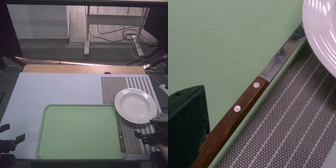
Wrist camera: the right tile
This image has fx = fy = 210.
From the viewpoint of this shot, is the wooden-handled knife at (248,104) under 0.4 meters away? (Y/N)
Y

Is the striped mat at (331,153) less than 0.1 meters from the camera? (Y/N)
N

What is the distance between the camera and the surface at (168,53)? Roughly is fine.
Around 0.26 meters

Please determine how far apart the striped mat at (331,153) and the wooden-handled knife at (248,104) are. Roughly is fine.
Around 0.08 meters

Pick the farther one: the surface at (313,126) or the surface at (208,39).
The surface at (208,39)

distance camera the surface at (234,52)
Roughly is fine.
Around 0.24 meters

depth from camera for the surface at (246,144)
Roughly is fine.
Around 0.19 meters

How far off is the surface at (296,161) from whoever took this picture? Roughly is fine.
Around 0.17 meters

